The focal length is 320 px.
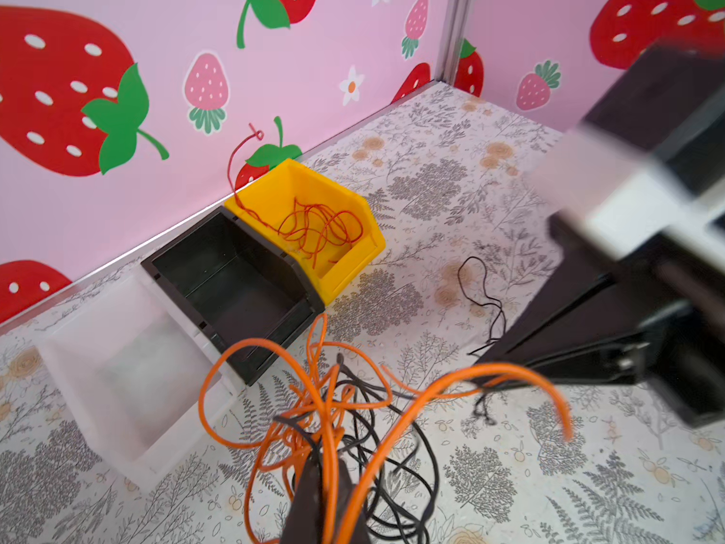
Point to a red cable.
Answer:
(317, 228)

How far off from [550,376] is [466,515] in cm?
18.6

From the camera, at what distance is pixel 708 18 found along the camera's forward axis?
0.510 meters

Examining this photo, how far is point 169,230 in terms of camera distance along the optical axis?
50.8cm

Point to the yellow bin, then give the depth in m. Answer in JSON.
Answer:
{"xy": [347, 279], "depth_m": 0.399}

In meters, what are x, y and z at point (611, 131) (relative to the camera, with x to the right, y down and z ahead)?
(0.070, -0.037, 0.104)

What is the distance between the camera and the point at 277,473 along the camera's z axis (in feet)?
0.982

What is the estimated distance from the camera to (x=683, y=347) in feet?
0.536

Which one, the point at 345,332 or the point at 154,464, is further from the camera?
the point at 345,332

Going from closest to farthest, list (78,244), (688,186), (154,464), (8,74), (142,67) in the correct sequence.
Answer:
(688,186)
(154,464)
(8,74)
(142,67)
(78,244)

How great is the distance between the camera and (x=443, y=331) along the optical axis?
397mm

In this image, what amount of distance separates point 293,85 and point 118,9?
0.256 meters

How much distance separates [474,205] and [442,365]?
261mm

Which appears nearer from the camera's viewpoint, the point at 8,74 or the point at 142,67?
the point at 8,74

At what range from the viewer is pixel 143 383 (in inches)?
13.42

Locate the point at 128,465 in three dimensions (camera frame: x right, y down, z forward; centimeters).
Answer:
(-20.5, 15.8, 25.0)

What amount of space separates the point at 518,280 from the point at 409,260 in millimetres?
141

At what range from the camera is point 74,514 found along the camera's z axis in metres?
0.268

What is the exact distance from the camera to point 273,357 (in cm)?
33.8
